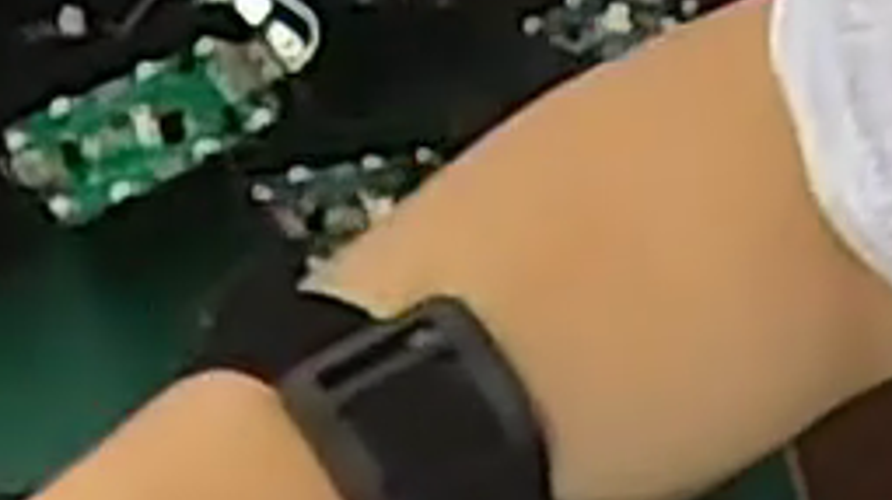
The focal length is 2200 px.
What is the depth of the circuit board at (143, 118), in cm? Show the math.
Edge pixels: (18, 186), (277, 60)
Actual size: about 6.8 cm
Apparent size = sqrt((277 - 18)^2 + (186 - 60)^2) = 288 px
Distance = focal length * actual size / apparent size = 2200 * 6.8 / 288 = 51.9 cm
